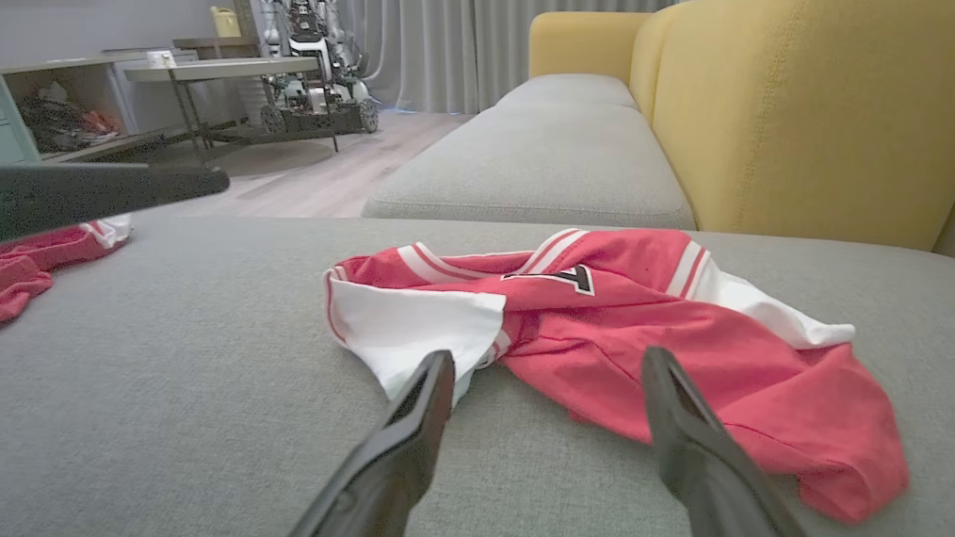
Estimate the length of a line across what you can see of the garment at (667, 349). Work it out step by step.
True span ≈ 34.1 cm
Edges: (345, 260), (892, 412)
Apparent span = √((892 - 345)² + (412 - 260)²) = 568 px
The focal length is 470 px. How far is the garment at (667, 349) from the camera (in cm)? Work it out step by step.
Depth = focal length · true span / apparent span = 470 · 34.1 / 568 = 28.2 cm
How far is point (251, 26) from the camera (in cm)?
289.1
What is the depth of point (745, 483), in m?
0.071
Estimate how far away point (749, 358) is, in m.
0.255
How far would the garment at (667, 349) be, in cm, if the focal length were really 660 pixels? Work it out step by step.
Depth = focal length · true span / apparent span = 660 · 34.1 / 568 = 39.6 cm
